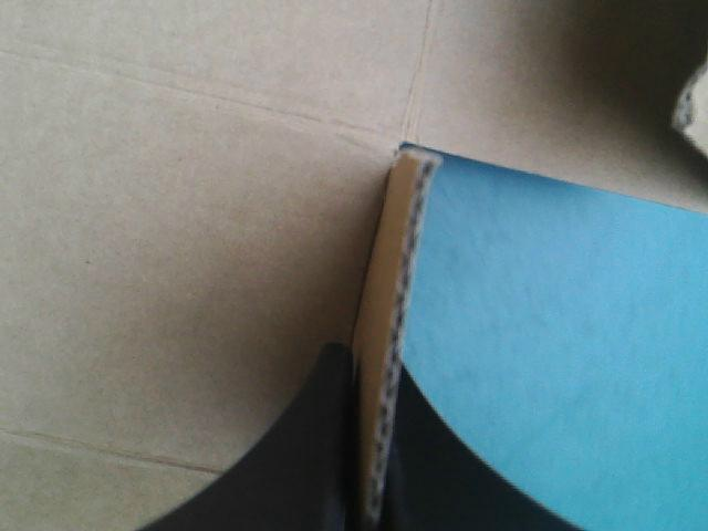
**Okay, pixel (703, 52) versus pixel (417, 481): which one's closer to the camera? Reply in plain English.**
Pixel (417, 481) is closer to the camera.

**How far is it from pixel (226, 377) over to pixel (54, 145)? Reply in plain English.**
That's roughly 3.6 inches.

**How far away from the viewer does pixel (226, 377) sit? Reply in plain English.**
I'd estimate 7.4 inches.

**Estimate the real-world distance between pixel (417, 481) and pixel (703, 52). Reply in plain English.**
Close to 7.7 inches.

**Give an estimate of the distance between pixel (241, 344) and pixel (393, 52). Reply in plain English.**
They're about 4.3 inches apart.

